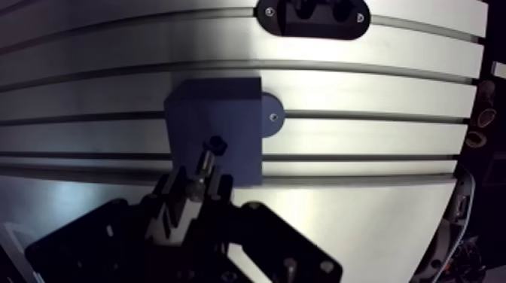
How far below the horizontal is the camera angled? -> Approx. 64°.
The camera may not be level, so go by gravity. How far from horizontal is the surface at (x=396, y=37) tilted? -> Approx. 0°.
